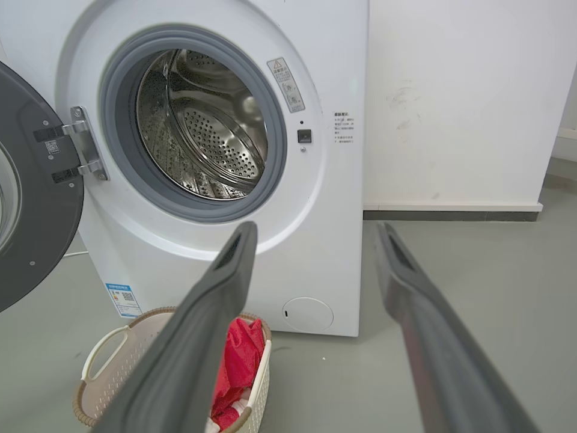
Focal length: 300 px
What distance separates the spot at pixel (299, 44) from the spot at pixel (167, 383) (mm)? approx. 441 mm
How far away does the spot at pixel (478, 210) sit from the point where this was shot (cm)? approx. 106.0 cm
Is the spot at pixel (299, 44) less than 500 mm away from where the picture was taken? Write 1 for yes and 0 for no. 1
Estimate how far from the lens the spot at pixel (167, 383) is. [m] approx. 0.063 m
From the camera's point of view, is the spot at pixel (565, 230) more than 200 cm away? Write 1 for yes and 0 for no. 0
